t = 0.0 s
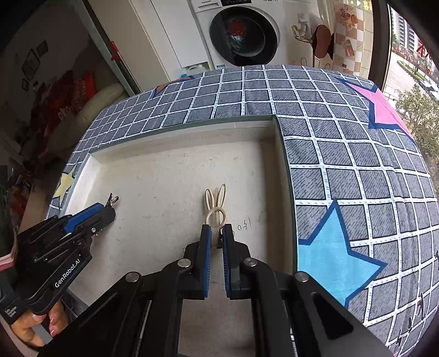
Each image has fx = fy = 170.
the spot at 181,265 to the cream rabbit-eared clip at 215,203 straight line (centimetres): 8.5
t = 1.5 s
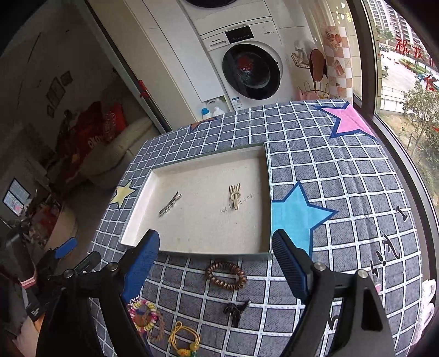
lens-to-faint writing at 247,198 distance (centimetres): 28.2
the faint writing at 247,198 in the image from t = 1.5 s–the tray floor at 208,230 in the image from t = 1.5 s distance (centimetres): 8.5
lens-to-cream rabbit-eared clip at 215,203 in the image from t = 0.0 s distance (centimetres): 15.3
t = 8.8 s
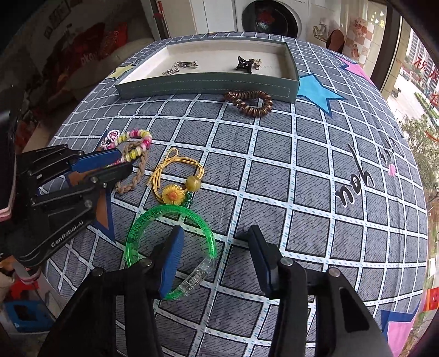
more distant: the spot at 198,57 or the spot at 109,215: spot at 198,57
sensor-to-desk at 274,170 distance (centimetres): 14.8
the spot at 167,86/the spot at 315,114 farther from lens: spot at 167,86
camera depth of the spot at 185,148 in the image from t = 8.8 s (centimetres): 17.1
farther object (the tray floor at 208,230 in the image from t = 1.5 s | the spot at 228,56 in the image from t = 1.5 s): spot at 228,56 in the image from t = 1.5 s
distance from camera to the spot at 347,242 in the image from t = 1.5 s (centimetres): 16.9
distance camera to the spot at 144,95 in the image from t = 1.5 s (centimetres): 107.3
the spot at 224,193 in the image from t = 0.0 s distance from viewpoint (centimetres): 15.6
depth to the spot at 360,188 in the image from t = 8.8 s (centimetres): 12.7
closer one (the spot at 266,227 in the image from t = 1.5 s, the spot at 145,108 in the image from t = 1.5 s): spot at 266,227 in the image from t = 1.5 s
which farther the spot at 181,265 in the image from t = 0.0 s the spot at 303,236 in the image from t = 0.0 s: spot at 303,236 in the image from t = 0.0 s
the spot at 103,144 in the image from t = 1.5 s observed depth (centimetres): 146.3
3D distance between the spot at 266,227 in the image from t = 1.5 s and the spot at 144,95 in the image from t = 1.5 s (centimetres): 128.8
